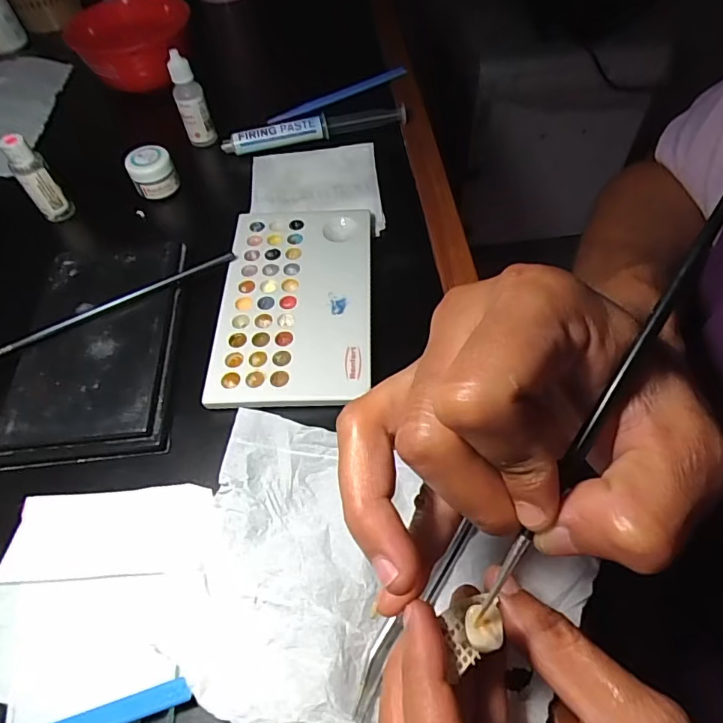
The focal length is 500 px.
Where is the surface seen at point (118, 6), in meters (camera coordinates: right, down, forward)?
(-0.222, -0.325, 0.459)

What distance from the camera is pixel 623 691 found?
149mm

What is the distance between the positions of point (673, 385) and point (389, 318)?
20.5cm

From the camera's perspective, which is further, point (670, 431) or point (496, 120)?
point (496, 120)

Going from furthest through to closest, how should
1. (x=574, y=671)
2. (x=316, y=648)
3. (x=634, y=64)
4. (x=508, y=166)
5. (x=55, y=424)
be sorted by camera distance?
(x=508, y=166) → (x=634, y=64) → (x=55, y=424) → (x=316, y=648) → (x=574, y=671)

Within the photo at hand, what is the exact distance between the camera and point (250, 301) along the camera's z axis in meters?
0.310

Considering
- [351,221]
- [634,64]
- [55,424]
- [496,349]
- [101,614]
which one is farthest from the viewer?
[634,64]

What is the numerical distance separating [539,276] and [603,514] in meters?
0.065

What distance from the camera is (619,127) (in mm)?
1151

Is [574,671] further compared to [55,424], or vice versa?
[55,424]

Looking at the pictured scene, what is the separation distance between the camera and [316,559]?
0.221 metres

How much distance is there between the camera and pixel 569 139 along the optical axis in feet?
3.812

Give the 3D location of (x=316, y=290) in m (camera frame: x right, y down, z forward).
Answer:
(-0.028, -0.044, 0.312)

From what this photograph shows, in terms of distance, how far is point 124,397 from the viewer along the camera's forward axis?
27.4 centimetres

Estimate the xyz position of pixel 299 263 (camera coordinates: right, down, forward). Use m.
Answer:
(-0.040, -0.064, 0.326)

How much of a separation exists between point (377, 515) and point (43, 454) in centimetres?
21.3

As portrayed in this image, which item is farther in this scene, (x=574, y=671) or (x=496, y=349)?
(x=574, y=671)

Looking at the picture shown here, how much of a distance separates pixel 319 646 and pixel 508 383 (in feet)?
0.470

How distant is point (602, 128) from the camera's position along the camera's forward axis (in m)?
1.148

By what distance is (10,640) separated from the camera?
220 millimetres

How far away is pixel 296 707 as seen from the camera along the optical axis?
0.617 ft

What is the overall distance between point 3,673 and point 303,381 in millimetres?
182

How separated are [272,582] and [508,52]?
3.761 ft
